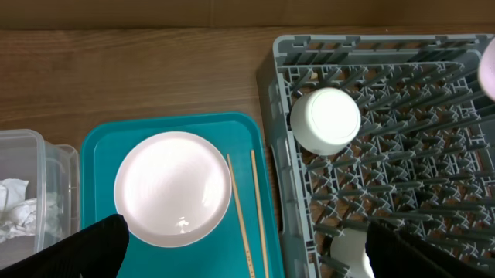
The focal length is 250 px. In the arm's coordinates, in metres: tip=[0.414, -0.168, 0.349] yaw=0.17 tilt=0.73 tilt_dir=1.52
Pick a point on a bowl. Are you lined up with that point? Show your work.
Bowl: pixel (172, 191)
Going straight down, the gripper lands at: (207, 209)
Error right in the picture ≈ -0.060 m
Error up in the picture ≈ 0.029 m
Picture right, in the arm's axes = (cos(yaw), sin(yaw)) = (cos(0.17), sin(0.17)) = (0.986, 0.169)
Picture up, in the arm's axes = (-sin(yaw), cos(yaw)) = (-0.169, 0.986)
Move = error right · picture right + error up · picture up = -0.060 · (0.986, 0.169) + 0.029 · (-0.169, 0.986) = (-0.064, 0.018) m
Goal = tip + move = (0.414, -0.168) + (-0.064, 0.018) = (0.350, -0.150) m
Length of the move = √((-0.064)² + 0.018²) = 0.066 m
Lined up (within 0.02 m)? 0.066 ≥ 0.02, so no
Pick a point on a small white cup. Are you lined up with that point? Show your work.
Small white cup: pixel (326, 116)
Going straight down, the gripper lands at: (207, 209)
Error right in the picture ≈ 0.174 m
Error up in the picture ≈ 0.147 m
Picture right, in the arm's axes = (cos(yaw), sin(yaw)) = (cos(0.17), sin(0.17)) = (0.986, 0.169)
Picture up, in the arm's axes = (-sin(yaw), cos(yaw)) = (-0.169, 0.986)
Move = error right · picture right + error up · picture up = 0.174 · (0.986, 0.169) + 0.147 · (-0.169, 0.986) = (0.147, 0.174) m
Goal = tip + move = (0.414, -0.168) + (0.147, 0.174) = (0.561, 0.006) m
Length of the move = √(0.147² + 0.174²) = 0.228 m
Lined up (within 0.02 m)? 0.228 ≥ 0.02, so no
